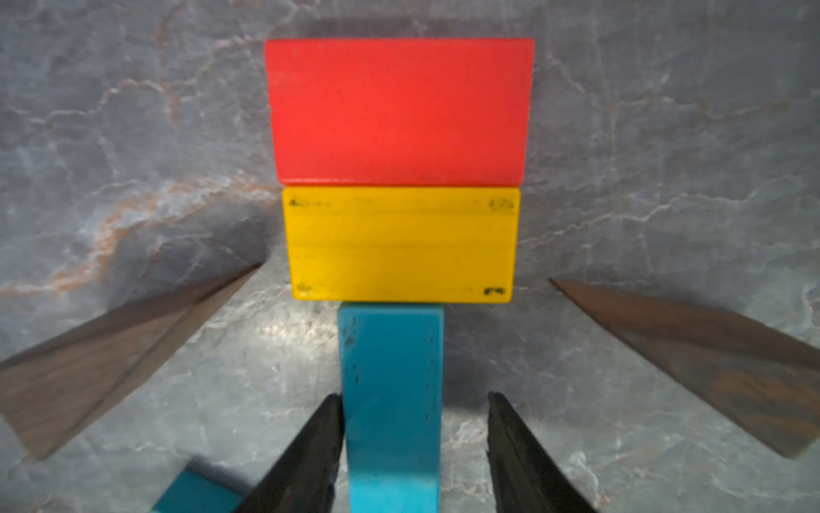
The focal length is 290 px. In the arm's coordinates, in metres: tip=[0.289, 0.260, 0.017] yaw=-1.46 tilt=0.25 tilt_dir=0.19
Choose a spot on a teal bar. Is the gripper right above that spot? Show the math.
Teal bar: at (391, 337)
Going straight down, the gripper lands at: (411, 415)
Error right in the image: about -0.006 m
Error up in the image: about 0.032 m
Image right, in the arm's axes = (cos(yaw), sin(yaw)) = (cos(-1.46), sin(-1.46)) = (0.111, -0.994)
Image up, in the arm's axes = (-sin(yaw), cos(yaw)) = (0.994, 0.111)
Move = error right * image right + error up * image up = -0.006 * (0.111, -0.994) + 0.032 * (0.994, 0.111) = (0.031, 0.010) m
New position = tip + move = (0.289, 0.260) + (0.031, 0.010) = (0.320, 0.270) m
Length of the move = sqrt(0.031^2 + 0.010^2) = 0.033 m
Lined up (within 0.02 m)? 0.033 >= 0.02, so no
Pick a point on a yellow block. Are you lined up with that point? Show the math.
Yellow block: at (402, 244)
Going straight down, the gripper lands at: (411, 415)
Error right in the image: about -0.002 m
Error up in the image: about 0.056 m
Image right, in the arm's axes = (cos(yaw), sin(yaw)) = (cos(-1.46), sin(-1.46)) = (0.111, -0.994)
Image up, in the arm's axes = (-sin(yaw), cos(yaw)) = (0.994, 0.111)
Move = error right * image right + error up * image up = -0.002 * (0.111, -0.994) + 0.056 * (0.994, 0.111) = (0.055, 0.008) m
New position = tip + move = (0.289, 0.260) + (0.055, 0.008) = (0.344, 0.268) m
Length of the move = sqrt(0.055^2 + 0.008^2) = 0.056 m
Lined up (within 0.02 m)? 0.056 >= 0.02, so no
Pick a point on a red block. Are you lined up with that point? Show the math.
Red block: at (388, 111)
Going straight down, the gripper lands at: (411, 415)
Error right in the image: about -0.006 m
Error up in the image: about 0.085 m
Image right, in the arm's axes = (cos(yaw), sin(yaw)) = (cos(-1.46), sin(-1.46)) = (0.111, -0.994)
Image up, in the arm's axes = (-sin(yaw), cos(yaw)) = (0.994, 0.111)
Move = error right * image right + error up * image up = -0.006 * (0.111, -0.994) + 0.085 * (0.994, 0.111) = (0.084, 0.015) m
New position = tip + move = (0.289, 0.260) + (0.084, 0.015) = (0.373, 0.275) m
Length of the move = sqrt(0.084^2 + 0.015^2) = 0.085 m
Lined up (within 0.02 m)? 0.085 >= 0.02, so no
